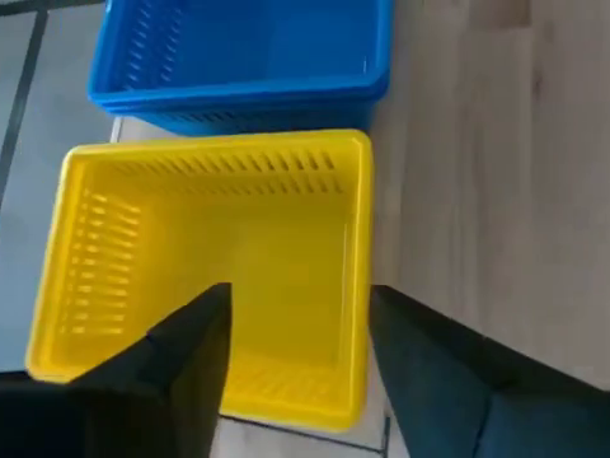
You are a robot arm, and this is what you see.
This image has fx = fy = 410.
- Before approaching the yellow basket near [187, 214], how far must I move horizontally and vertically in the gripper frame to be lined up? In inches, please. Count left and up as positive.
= (+2.6, -1.0)
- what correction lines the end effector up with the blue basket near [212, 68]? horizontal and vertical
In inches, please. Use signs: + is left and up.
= (+2.0, +2.6)
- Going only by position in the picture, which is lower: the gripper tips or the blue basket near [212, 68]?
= the gripper tips
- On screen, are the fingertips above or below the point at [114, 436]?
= above
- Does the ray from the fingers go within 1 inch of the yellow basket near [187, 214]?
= nope
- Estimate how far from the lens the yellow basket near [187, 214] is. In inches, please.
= 10.6
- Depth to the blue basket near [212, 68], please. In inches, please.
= 11.2
